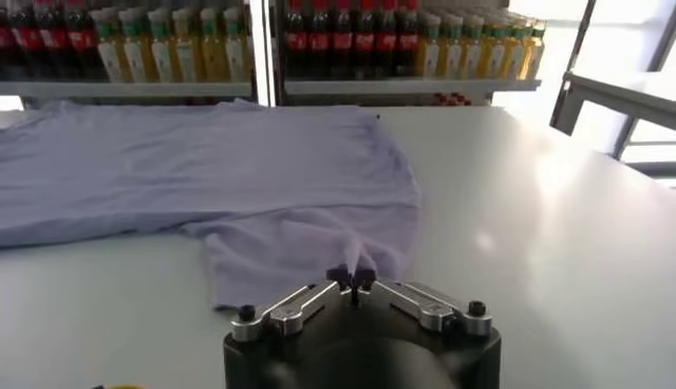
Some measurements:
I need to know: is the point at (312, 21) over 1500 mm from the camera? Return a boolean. false
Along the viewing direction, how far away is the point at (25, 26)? 962 mm
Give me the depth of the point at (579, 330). 220 mm
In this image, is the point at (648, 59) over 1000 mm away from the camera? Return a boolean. true
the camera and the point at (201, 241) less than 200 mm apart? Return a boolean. false
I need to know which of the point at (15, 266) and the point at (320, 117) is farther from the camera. the point at (320, 117)
